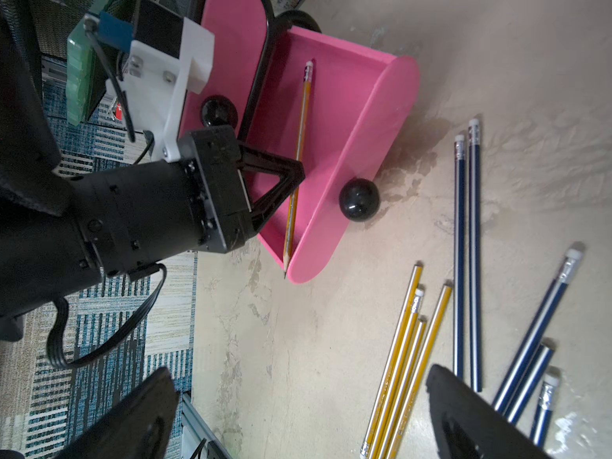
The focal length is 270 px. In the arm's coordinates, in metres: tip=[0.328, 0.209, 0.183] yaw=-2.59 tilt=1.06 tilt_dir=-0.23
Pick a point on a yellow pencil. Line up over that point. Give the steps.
Yellow pencil: pixel (308, 66)
Going straight down, the gripper lands at: (479, 338)
Error right in the picture: about -0.093 m
Error up in the picture: about 0.234 m
Picture right, in the arm's axes = (cos(yaw), sin(yaw)) = (cos(-2.59), sin(-2.59)) = (-0.852, -0.524)
Picture up, in the arm's axes = (-sin(yaw), cos(yaw)) = (0.524, -0.852)
Move = error right * picture right + error up * picture up = -0.093 * (-0.852, -0.524) + 0.234 * (0.524, -0.852) = (0.202, -0.151) m
Goal = tip + move = (0.328, 0.209) + (0.202, -0.151) = (0.530, 0.058) m
Distance to move = sqrt(0.202^2 + (-0.151)^2) = 0.252 m
Lined up to begin with (within 0.02 m)? 0.252 >= 0.02, so no
